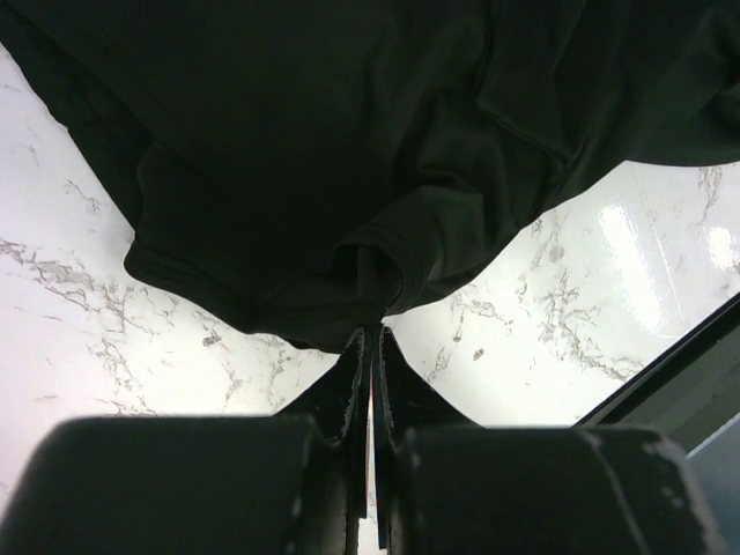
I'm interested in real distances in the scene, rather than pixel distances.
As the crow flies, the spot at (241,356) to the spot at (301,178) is 11.7 cm.
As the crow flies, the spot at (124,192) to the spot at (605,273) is 33.1 cm.
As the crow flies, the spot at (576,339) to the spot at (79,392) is 35.1 cm.
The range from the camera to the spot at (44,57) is 19.8 cm.
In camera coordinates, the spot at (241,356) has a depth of 28.1 cm.
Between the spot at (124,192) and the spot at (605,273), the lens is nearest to the spot at (124,192).
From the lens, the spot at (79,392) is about 25.8 cm away.
